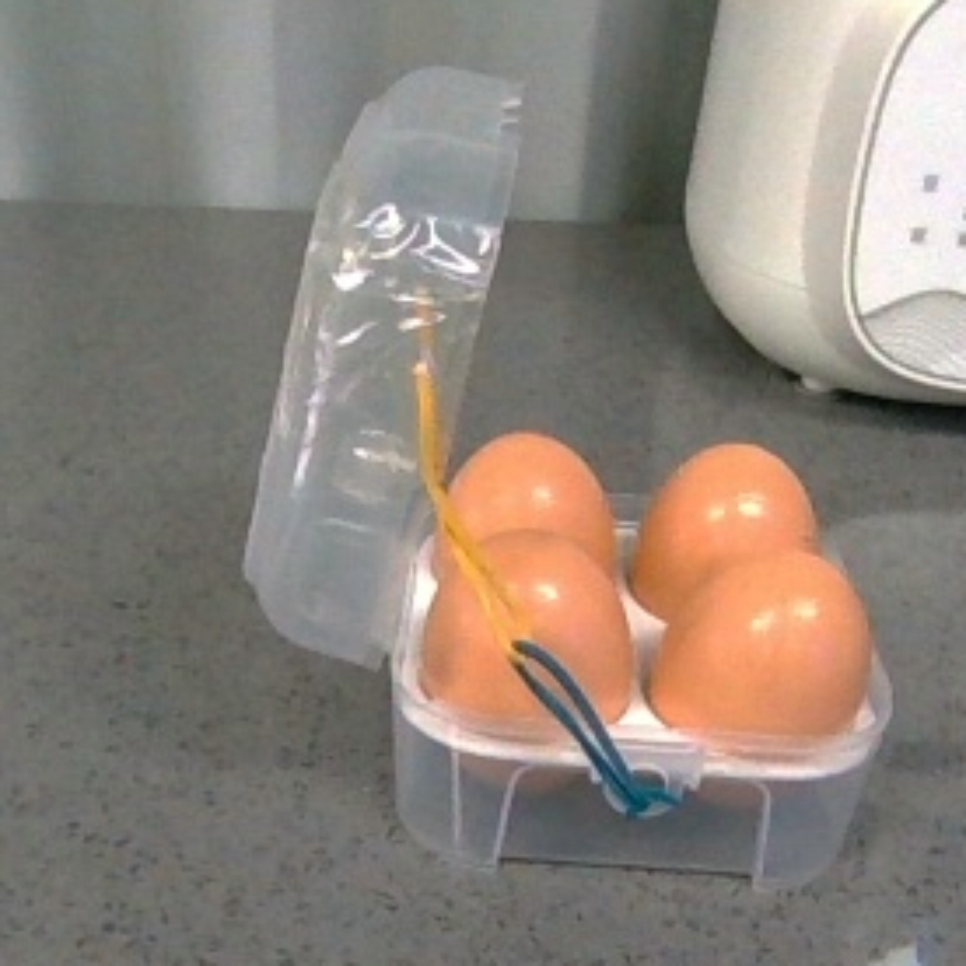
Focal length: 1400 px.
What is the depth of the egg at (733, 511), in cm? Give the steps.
Actual size ≈ 4.0 cm
Edges: (636, 558), (800, 480)
Apparent size = √((800 - 636)² + (558 - 480)²) = 182 px
Depth = focal length × actual size / apparent size = 1400 × 4.0 / 182 = 30.8 cm
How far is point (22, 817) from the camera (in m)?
0.285
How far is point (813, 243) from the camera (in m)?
0.455
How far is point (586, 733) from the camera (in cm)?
25.7
